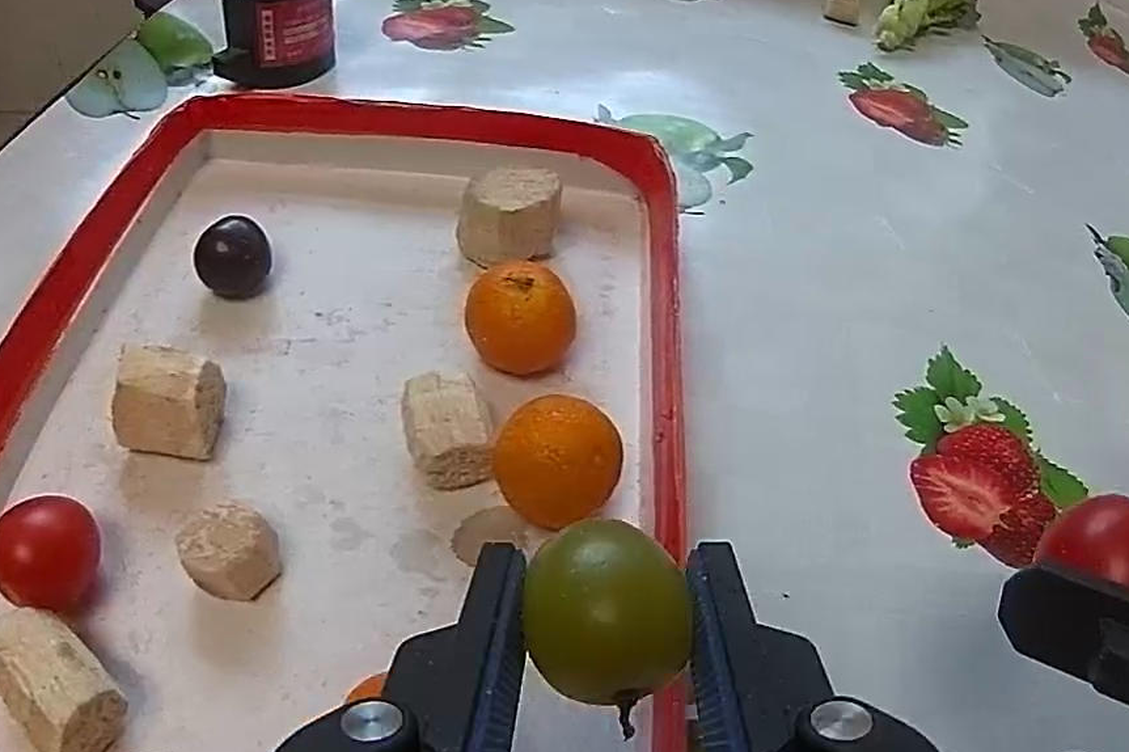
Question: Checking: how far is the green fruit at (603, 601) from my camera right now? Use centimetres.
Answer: 10.8 cm from the camera.

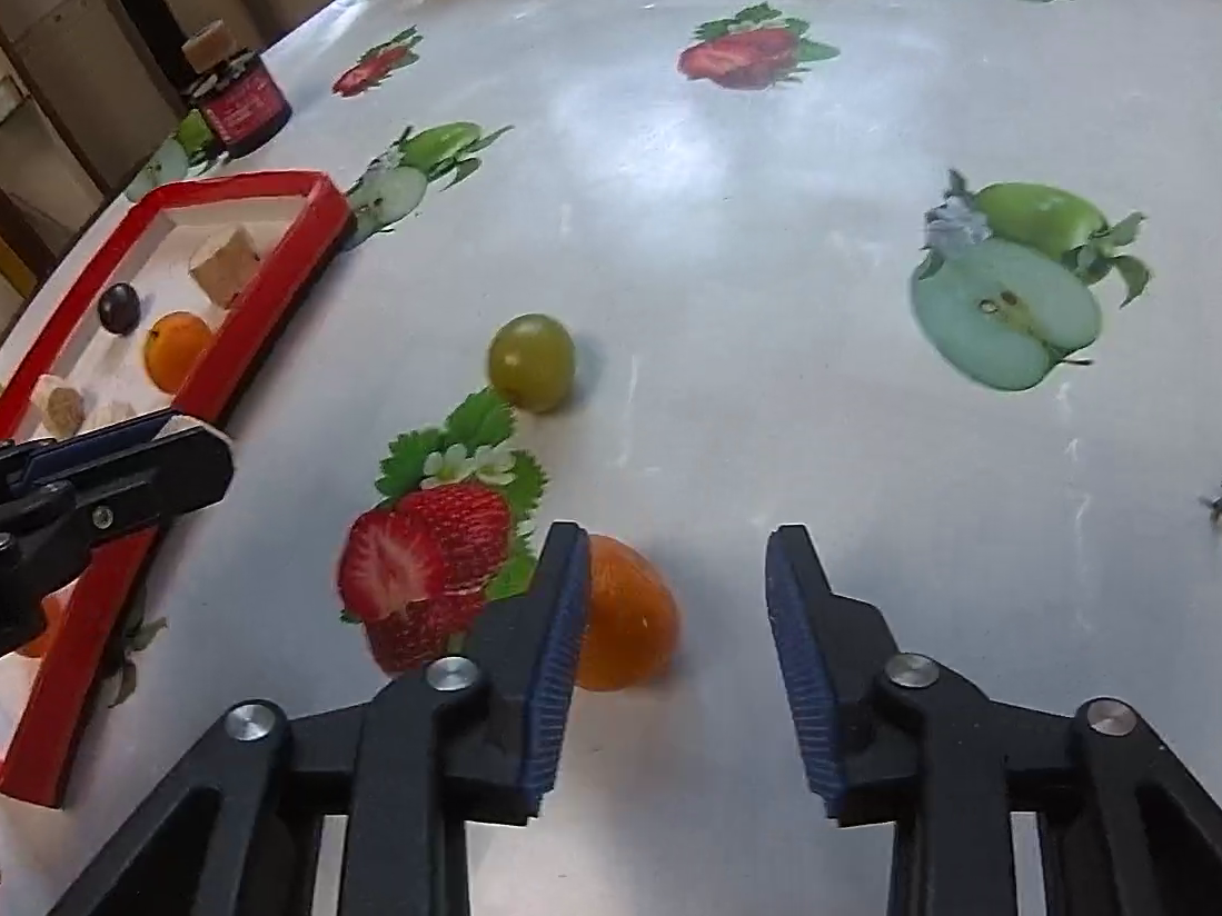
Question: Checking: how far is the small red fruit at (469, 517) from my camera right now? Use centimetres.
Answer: 18.5 cm from the camera.

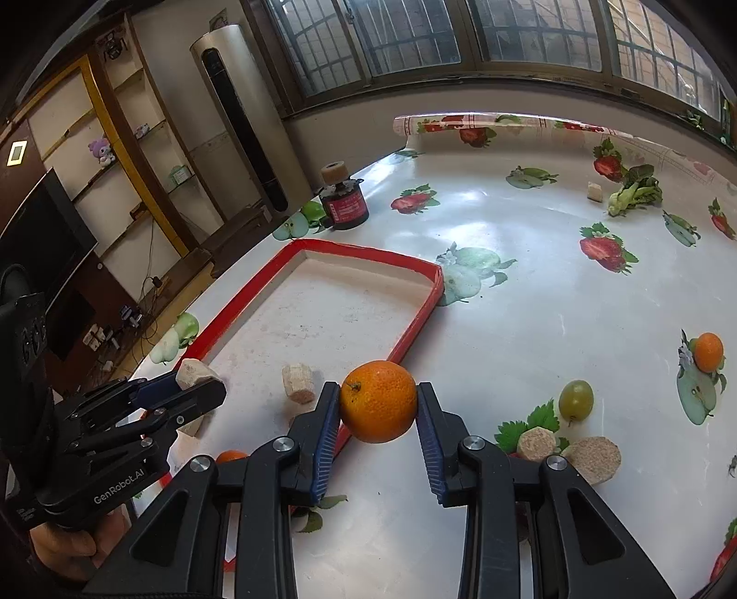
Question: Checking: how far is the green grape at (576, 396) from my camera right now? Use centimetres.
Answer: 14.2 cm from the camera.

